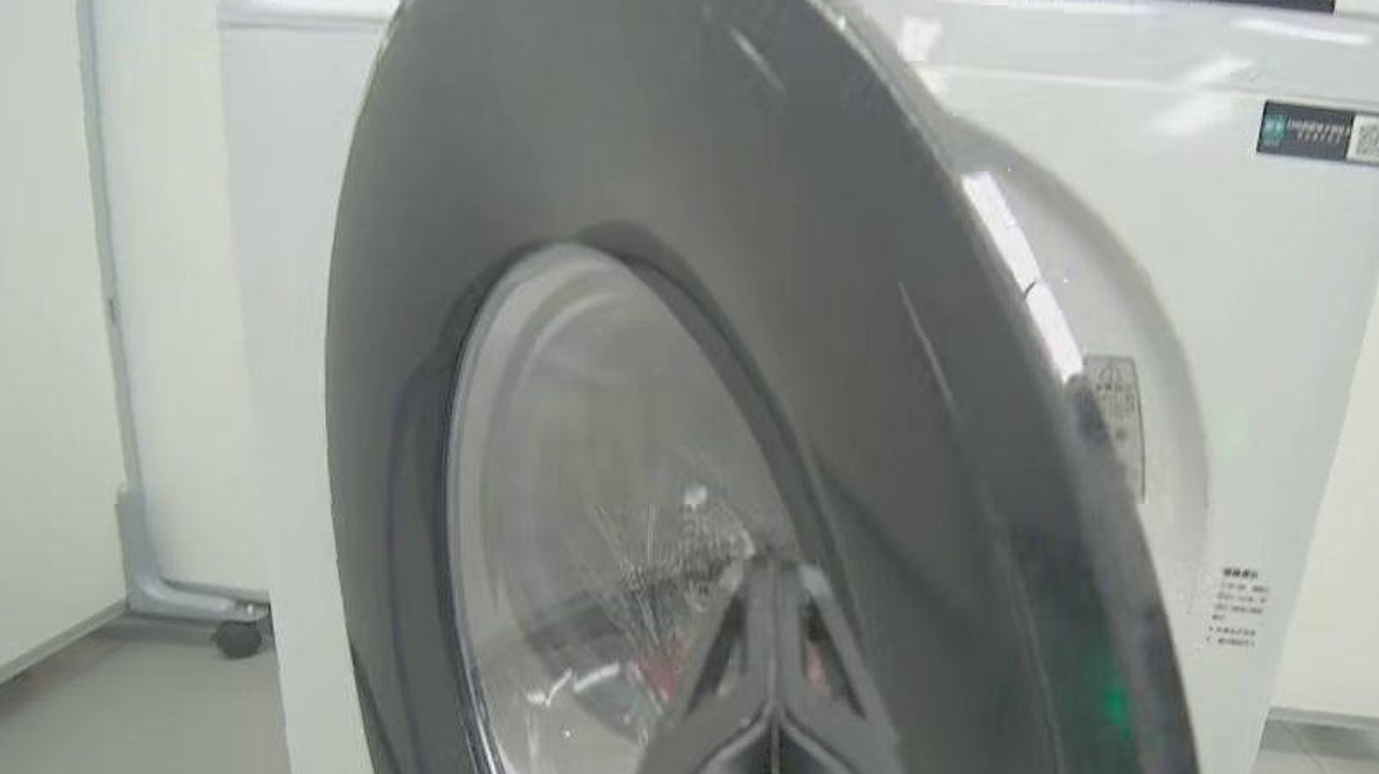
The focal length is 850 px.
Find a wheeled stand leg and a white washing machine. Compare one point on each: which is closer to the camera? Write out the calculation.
Wheeled stand leg: pixel (158, 598), depth ≈ 114.2 cm
White washing machine: pixel (1175, 130), depth ≈ 39.2 cm
Depths: 39.2 < 114.2
Closer: white washing machine
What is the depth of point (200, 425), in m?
1.08
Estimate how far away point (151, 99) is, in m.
0.95
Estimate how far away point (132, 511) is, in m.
1.11
